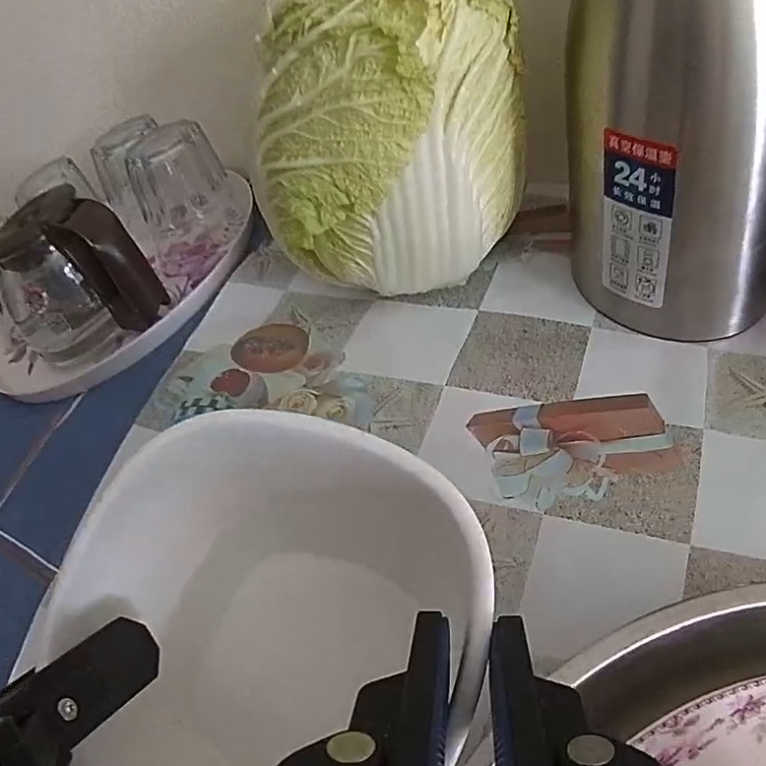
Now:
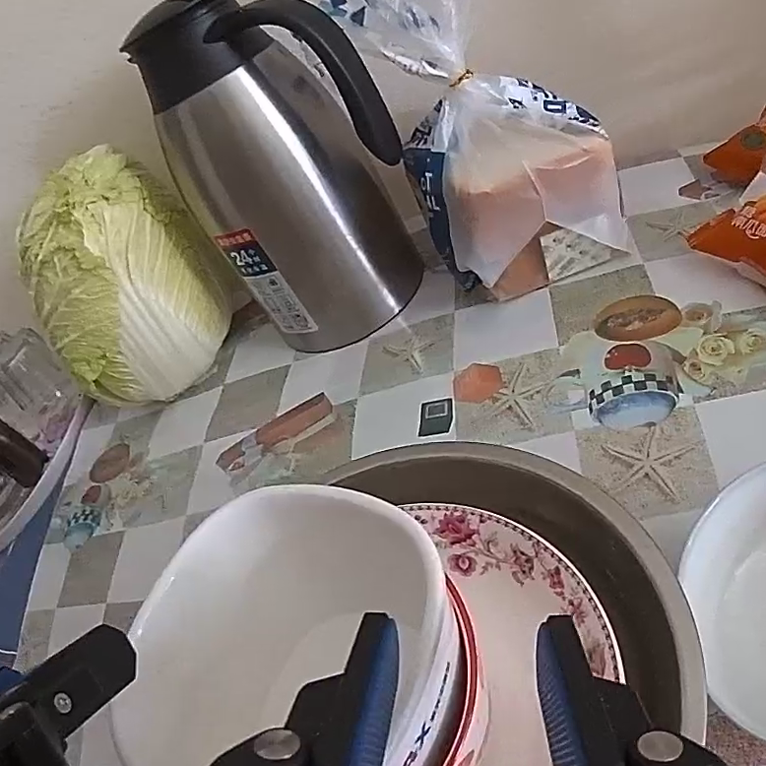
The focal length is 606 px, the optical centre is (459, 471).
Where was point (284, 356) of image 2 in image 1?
[578, 312]
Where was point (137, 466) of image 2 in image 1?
[319, 371]
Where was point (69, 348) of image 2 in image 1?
[298, 174]
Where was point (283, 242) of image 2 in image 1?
[702, 189]
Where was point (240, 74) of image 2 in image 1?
out of view
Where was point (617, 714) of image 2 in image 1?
on the gripper
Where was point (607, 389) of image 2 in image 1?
out of view
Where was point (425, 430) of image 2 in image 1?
out of view
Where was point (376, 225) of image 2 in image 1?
out of view
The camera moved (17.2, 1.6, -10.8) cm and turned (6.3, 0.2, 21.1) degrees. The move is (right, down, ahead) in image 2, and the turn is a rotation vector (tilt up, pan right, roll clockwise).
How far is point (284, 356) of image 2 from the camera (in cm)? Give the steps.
Match in image 1: (578, 312)
Lens distortion: too large to triangulate
Depth by eye ~ 45.0 cm
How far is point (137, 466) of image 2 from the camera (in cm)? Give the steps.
Match in image 1: (319, 371)
Lens distortion: too large to triangulate
Depth by eye ~ 43.9 cm
